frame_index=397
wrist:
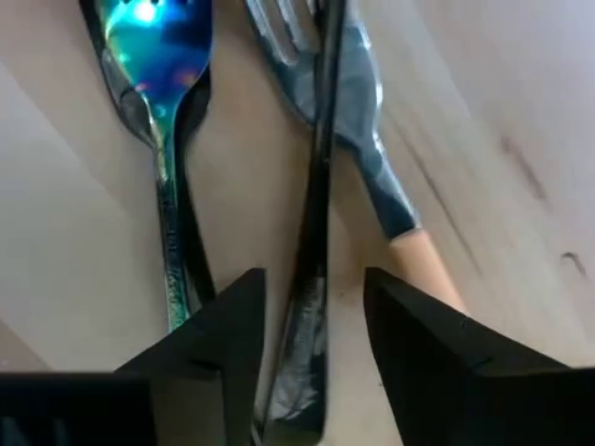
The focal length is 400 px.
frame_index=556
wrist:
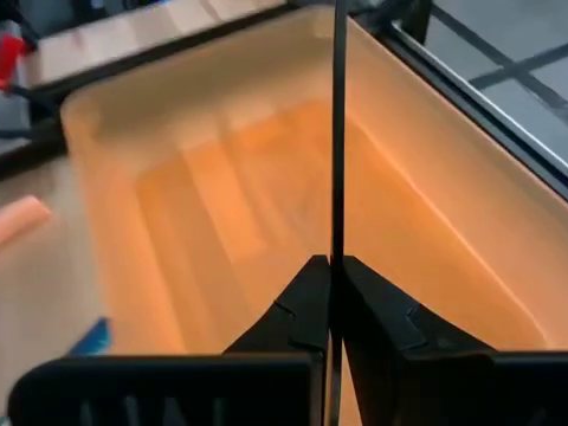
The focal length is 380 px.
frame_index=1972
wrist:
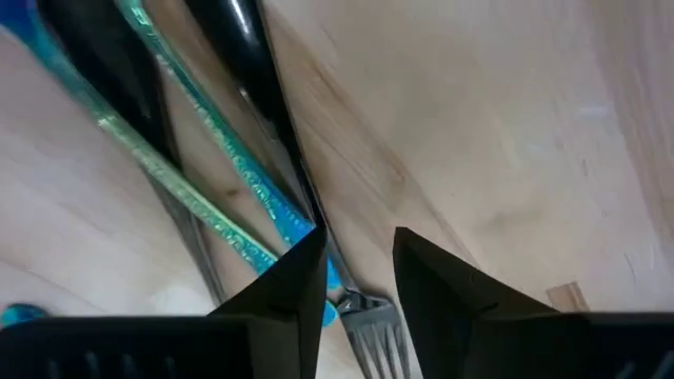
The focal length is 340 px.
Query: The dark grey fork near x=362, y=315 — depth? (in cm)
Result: ~15.1 centimeters
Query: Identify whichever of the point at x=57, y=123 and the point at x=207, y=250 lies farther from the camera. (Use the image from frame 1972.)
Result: the point at x=207, y=250
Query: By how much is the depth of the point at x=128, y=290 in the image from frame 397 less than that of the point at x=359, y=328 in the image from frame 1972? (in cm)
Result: 5.2 centimeters
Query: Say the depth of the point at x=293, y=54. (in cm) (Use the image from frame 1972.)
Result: ~8.6 centimeters
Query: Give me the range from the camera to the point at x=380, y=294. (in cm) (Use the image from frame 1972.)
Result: ~14.9 centimeters
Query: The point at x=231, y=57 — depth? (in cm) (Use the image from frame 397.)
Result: ~9.5 centimeters
